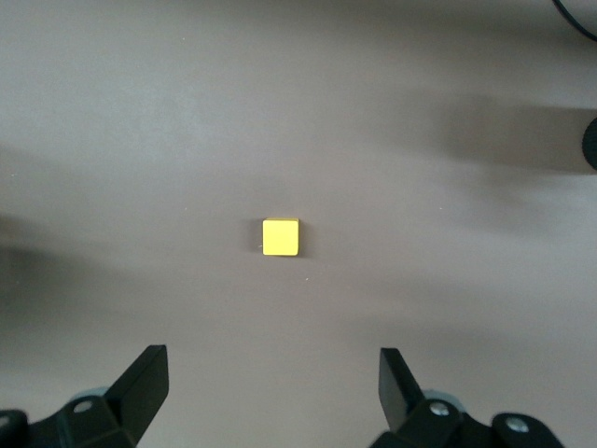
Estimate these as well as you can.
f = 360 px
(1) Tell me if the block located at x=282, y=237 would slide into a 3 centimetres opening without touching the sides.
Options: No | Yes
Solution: No
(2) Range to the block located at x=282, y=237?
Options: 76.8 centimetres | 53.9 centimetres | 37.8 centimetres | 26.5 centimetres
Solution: 53.9 centimetres
